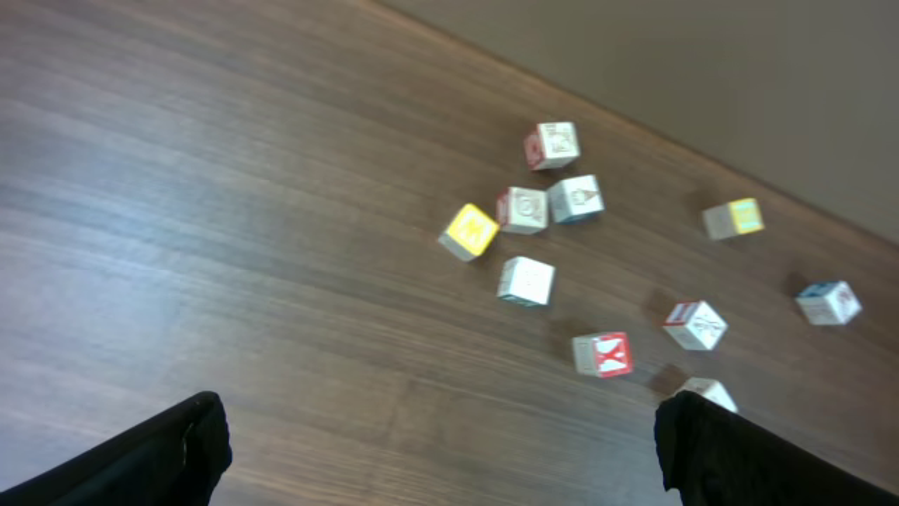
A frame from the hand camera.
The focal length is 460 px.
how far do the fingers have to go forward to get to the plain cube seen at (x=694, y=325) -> About 9.3 in.
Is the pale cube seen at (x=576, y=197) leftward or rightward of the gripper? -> Right.
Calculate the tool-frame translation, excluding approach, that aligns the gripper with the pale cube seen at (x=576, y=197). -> Right: 4.0 in and down: 1.9 in.
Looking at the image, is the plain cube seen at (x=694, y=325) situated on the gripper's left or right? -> Right.
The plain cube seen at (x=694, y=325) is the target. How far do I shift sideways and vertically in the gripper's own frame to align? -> Right: 7.9 in and down: 5.6 in.
